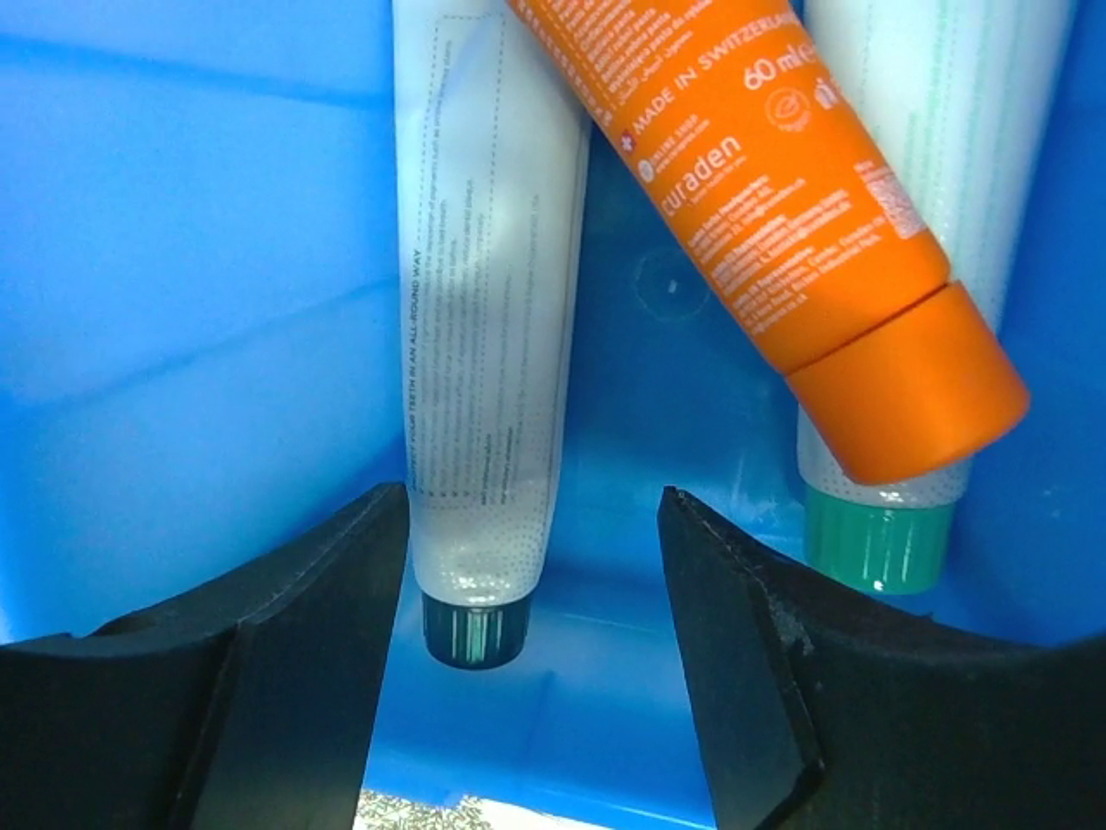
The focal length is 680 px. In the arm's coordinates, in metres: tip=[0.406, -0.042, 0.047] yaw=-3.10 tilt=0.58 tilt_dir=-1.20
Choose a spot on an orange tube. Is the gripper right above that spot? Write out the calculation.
Orange tube: pixel (712, 94)
Going straight down, the gripper lands at: (541, 487)
Error right in the image ≈ 0.031 m
Error up in the image ≈ 0.079 m
Image right, in the arm's axes = (cos(yaw), sin(yaw)) = (cos(-3.10), sin(-3.10)) = (-0.999, -0.042)
Image up, in the arm's axes = (-sin(yaw), cos(yaw)) = (0.042, -0.999)
Move = error right × image right + error up × image up = 0.031 × (-0.999, -0.042) + 0.079 × (0.042, -0.999) = (-0.028, -0.080) m
Target = tip + move = (0.406, -0.042) + (-0.028, -0.080) = (0.378, -0.122) m
Length of the move = √((-0.028)² + (-0.080)²) = 0.085 m
Lined up (within 0.02 m)? 0.085 ≥ 0.02, so no
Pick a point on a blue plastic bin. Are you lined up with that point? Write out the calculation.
Blue plastic bin: pixel (201, 280)
Going straight down, the gripper lands at: (541, 487)
Error right in the image ≈ -0.043 m
Error up in the image ≈ 0.052 m
Image right, in the arm's axes = (cos(yaw), sin(yaw)) = (cos(-3.10), sin(-3.10)) = (-0.999, -0.042)
Image up, in the arm's axes = (-sin(yaw), cos(yaw)) = (0.042, -0.999)
Move = error right × image right + error up × image up = -0.043 × (-0.999, -0.042) + 0.052 × (0.042, -0.999) = (0.045, -0.050) m
Target = tip + move = (0.406, -0.042) + (0.045, -0.050) = (0.451, -0.092) m
Length of the move = √(0.045² + (-0.050)²) = 0.067 m
Lined up (within 0.02 m)? 0.067 ≥ 0.02, so no
